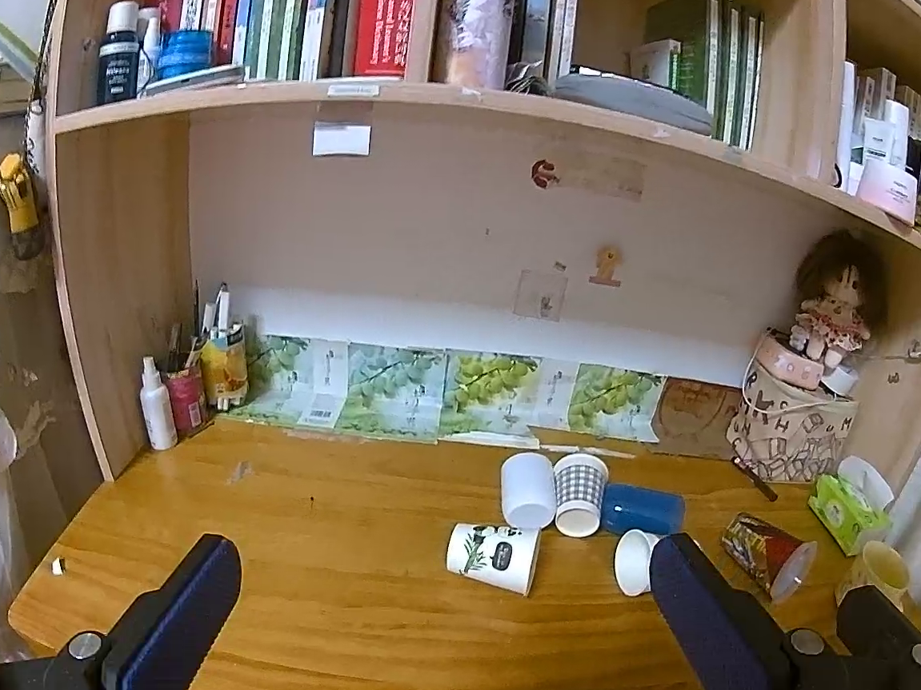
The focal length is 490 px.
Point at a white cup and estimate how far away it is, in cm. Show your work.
Location: (526, 474)
Endpoints: (501, 492), (554, 489)
Size in the image = sqrt((554 - 501)^2 + (492 - 489)^2) = 53 px
Real size ≈ 6.2 cm
Depth = focal length * real size / size in the image = 490 * 6.2 / 53 = 57.3 cm
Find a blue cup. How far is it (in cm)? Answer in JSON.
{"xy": [646, 510], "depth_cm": 52.3}
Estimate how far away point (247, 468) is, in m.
0.605
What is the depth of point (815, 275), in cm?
61.4
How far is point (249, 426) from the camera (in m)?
0.687
